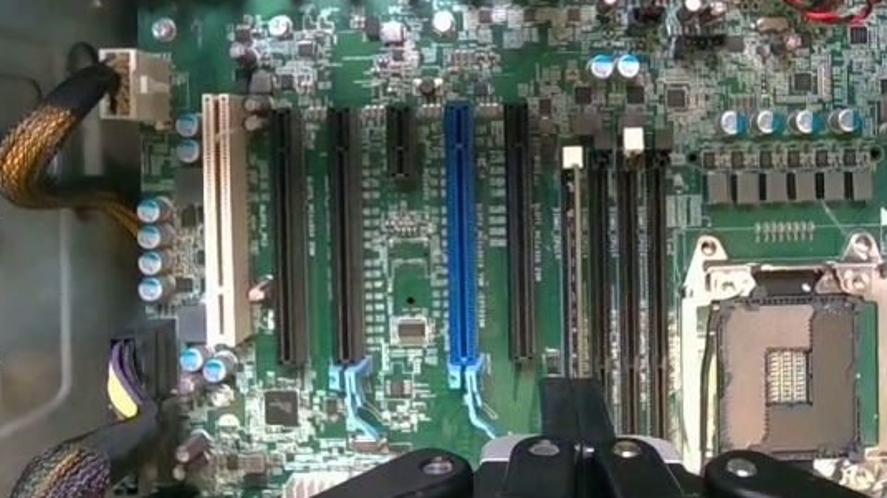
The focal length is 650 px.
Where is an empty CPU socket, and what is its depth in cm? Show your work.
Location: (790, 363)
Opposite edges: (719, 377), (856, 377)
Size in pixels = 856 - 719 = 137 px
True size ≈ 5.0 cm
Depth = focal length × true size / size in pixels = 650 × 5.0 / 137 = 23.7 cm
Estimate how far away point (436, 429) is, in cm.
23.6
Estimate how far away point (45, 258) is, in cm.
19.7
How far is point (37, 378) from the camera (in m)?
0.193
